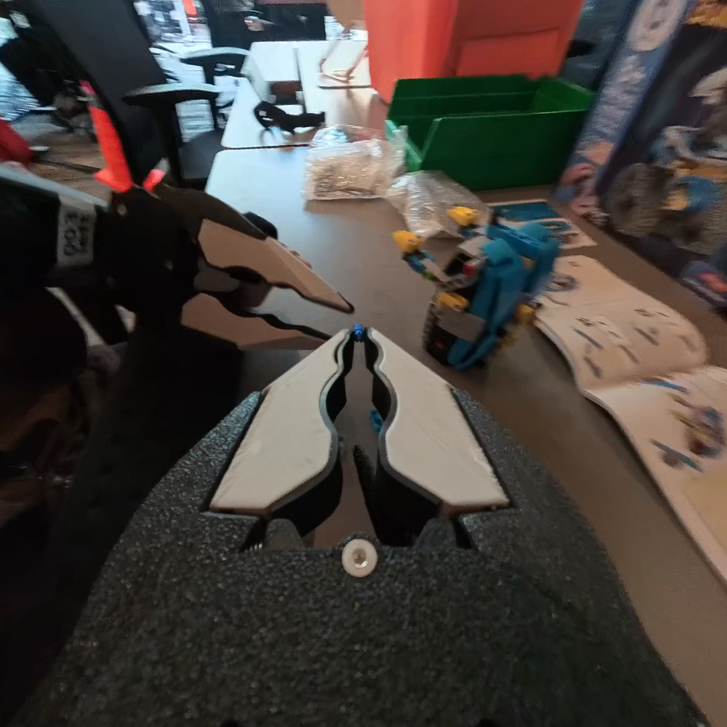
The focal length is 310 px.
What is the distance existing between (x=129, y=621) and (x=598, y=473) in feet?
0.913

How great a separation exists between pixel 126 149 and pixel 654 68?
1.237 meters

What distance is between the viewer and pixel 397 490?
0.231ft

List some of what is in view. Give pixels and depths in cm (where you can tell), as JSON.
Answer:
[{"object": "printed box", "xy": [665, 138], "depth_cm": 33.0}, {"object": "open instruction booklet", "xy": [621, 342], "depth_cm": 27.9}, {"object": "table", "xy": [572, 448], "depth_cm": 23.7}, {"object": "small blue pin", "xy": [358, 331]}, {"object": "green bin", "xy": [487, 130], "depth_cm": 41.6}]

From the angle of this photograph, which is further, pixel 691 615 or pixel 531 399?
pixel 531 399

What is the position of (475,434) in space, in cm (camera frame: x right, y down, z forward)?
(2.9, 1.9, 8.0)

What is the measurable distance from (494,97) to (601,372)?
575 millimetres

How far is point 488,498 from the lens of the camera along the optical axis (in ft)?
0.212

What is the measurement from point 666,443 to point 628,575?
0.103m

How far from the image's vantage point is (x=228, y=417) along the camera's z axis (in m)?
0.085

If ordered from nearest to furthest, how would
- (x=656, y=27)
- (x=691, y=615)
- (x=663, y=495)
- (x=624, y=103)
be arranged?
(x=691, y=615), (x=663, y=495), (x=656, y=27), (x=624, y=103)

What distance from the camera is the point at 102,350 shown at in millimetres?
350

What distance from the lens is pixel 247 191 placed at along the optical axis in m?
0.485

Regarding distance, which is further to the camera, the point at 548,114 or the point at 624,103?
the point at 548,114

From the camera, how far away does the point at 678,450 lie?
0.226 m

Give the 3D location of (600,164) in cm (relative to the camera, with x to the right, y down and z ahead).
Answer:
(31.2, -26.2, 40.1)

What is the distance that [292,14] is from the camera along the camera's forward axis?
2201 mm

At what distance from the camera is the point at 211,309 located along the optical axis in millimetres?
191
